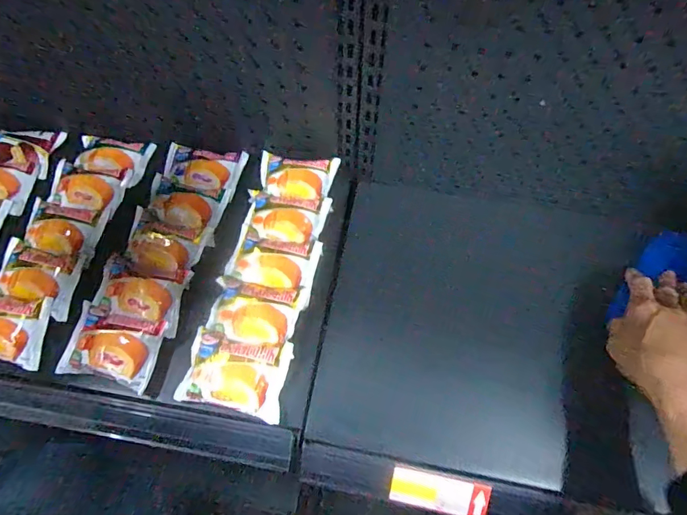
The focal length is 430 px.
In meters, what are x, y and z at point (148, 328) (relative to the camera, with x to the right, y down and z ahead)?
(-0.205, 0.075, 0.446)

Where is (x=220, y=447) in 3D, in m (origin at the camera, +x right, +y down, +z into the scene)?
(-0.132, 0.204, 0.462)

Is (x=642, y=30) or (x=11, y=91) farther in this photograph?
(x=11, y=91)

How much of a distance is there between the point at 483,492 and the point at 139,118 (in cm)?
60.4

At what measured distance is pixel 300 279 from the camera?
489 millimetres

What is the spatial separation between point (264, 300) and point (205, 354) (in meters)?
0.080

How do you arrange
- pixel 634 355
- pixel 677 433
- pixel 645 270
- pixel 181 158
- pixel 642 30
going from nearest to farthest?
1. pixel 677 433
2. pixel 634 355
3. pixel 642 30
4. pixel 645 270
5. pixel 181 158

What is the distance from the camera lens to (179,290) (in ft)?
1.557

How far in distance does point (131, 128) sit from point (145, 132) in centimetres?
2.0

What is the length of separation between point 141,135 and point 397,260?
39.3 cm

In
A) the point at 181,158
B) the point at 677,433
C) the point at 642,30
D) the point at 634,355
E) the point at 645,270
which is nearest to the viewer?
the point at 677,433

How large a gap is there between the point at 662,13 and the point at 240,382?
1.832 feet

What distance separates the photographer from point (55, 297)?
47.2cm

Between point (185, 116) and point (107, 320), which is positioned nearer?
point (107, 320)

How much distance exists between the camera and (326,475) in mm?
453

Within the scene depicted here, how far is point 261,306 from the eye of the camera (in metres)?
0.458

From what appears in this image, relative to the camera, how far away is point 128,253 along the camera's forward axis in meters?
0.488

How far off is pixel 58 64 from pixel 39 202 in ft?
0.596

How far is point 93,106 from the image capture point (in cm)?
57.9

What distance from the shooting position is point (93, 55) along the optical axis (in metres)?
0.534

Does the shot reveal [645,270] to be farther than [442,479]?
Yes

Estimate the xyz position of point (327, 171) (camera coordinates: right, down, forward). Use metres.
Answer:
(-0.022, -0.110, 0.559)

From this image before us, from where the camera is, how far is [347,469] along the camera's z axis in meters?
0.461
